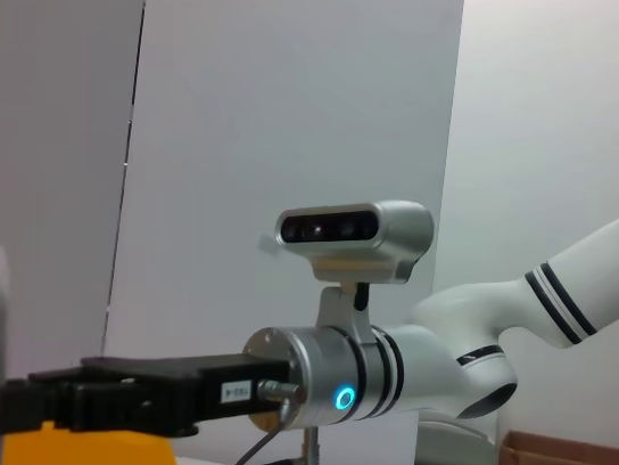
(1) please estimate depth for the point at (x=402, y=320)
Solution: About 0.82 m.
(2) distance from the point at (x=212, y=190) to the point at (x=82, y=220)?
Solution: About 0.16 m.
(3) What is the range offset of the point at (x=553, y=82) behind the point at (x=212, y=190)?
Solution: About 1.48 m.
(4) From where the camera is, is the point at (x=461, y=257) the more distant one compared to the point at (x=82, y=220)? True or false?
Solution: True.
